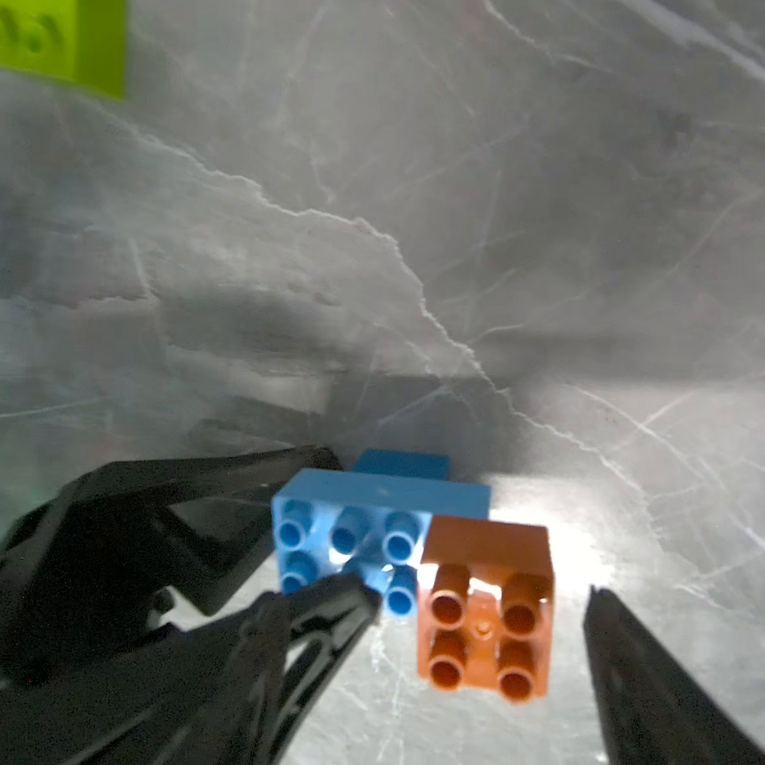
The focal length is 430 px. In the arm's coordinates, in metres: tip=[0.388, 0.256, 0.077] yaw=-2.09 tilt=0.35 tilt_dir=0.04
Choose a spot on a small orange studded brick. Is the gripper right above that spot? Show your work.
Small orange studded brick: pixel (485, 608)
Where the gripper would land: (431, 594)
Error right in the image ≈ 0.012 m
Error up in the image ≈ -0.003 m
Image right, in the arm's axes = (cos(yaw), sin(yaw)) = (cos(-2.09), sin(-2.09)) = (-0.496, -0.868)
Image up, in the arm's axes = (-sin(yaw), cos(yaw)) = (0.868, -0.496)
Move = error right × image right + error up × image up = 0.012 × (-0.496, -0.868) + (-0.003) × (0.868, -0.496) = (-0.009, -0.009) m
New position = tip + move = (0.388, 0.256) + (-0.009, -0.009) = (0.379, 0.247) m
Length of the move = √((-0.009)² + (-0.009)²) = 0.013 m
Lined up (within 0.02 m)? 0.013 < 0.02, so yes
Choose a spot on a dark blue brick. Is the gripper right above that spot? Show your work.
Dark blue brick: pixel (401, 463)
Where the gripper would land: (431, 594)
Error right in the image ≈ -0.020 m
Error up in the image ≈ 0.009 m
Image right, in the arm's axes = (cos(yaw), sin(yaw)) = (cos(-2.09), sin(-2.09)) = (-0.496, -0.868)
Image up, in the arm's axes = (-sin(yaw), cos(yaw)) = (0.868, -0.496)
Move = error right × image right + error up × image up = -0.020 × (-0.496, -0.868) + 0.009 × (0.868, -0.496) = (0.018, 0.013) m
New position = tip + move = (0.388, 0.256) + (0.018, 0.013) = (0.406, 0.269) m
Length of the move = √(0.018² + 0.013²) = 0.022 m
Lined up (within 0.02 m)? 0.022 ≥ 0.02, so no
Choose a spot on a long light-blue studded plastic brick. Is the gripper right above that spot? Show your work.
Long light-blue studded plastic brick: pixel (374, 499)
Where the gripper would land: (431, 594)
Error right in the image ≈ -0.020 m
Error up in the image ≈ 0.011 m
Image right, in the arm's axes = (cos(yaw), sin(yaw)) = (cos(-2.09), sin(-2.09)) = (-0.496, -0.868)
Image up, in the arm's axes = (-sin(yaw), cos(yaw)) = (0.868, -0.496)
Move = error right × image right + error up × image up = -0.020 × (-0.496, -0.868) + 0.011 × (0.868, -0.496) = (0.019, 0.012) m
New position = tip + move = (0.388, 0.256) + (0.019, 0.012) = (0.407, 0.268) m
Length of the move = √(0.019² + 0.012²) = 0.022 m
Lined up (within 0.02 m)? 0.022 ≥ 0.02, so no
